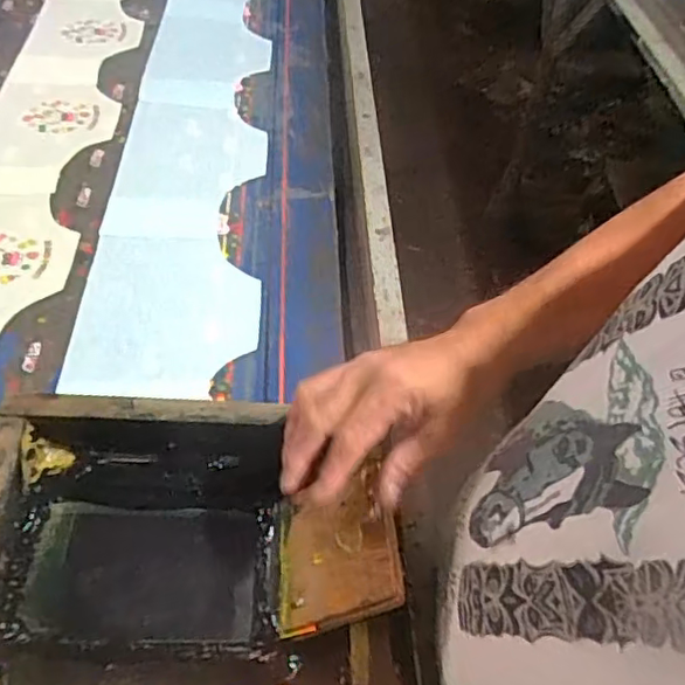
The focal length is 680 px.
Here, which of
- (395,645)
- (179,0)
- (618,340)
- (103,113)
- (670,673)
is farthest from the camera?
(179,0)

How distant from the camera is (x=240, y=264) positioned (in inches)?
28.50

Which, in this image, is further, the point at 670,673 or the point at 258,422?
the point at 258,422

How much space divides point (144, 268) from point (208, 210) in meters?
0.120

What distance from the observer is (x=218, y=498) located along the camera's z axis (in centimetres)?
54.0

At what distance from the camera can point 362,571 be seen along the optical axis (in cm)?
44.0

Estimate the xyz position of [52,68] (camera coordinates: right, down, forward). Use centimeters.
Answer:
(-39.8, -37.5, 93.6)

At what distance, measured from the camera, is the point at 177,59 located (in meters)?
0.993

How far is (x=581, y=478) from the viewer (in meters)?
0.343

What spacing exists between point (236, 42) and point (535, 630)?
975mm

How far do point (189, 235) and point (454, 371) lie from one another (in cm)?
39.2

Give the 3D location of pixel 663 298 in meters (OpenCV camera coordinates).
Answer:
(0.156, -0.021, 0.334)

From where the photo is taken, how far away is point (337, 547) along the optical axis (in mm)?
463

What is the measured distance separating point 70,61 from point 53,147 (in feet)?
0.687

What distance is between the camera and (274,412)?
541 millimetres

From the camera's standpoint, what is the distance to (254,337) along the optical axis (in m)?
0.662

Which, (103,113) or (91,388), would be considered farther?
(103,113)

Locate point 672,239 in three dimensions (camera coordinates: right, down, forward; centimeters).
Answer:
(23.8, -7.5, 49.4)

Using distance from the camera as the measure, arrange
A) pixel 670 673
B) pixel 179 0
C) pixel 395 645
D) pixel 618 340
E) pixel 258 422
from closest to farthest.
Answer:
pixel 670 673 < pixel 618 340 < pixel 395 645 < pixel 258 422 < pixel 179 0

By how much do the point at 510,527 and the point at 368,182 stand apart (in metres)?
0.576

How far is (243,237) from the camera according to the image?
2.447 ft
